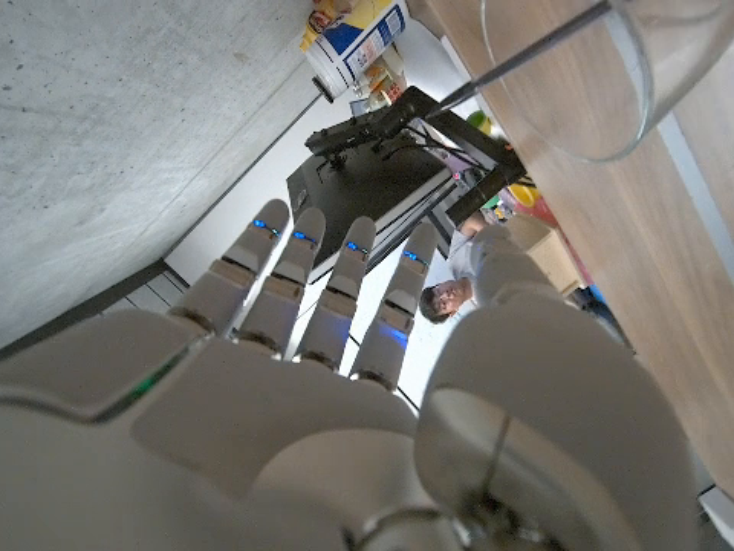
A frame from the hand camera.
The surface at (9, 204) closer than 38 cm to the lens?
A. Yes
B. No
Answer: B
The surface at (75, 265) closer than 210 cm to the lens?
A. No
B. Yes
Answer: B
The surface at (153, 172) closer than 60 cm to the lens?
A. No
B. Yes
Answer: A
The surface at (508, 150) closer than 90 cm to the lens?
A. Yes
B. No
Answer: A
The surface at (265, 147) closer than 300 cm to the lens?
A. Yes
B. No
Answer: A
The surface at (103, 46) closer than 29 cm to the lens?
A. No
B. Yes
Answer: A
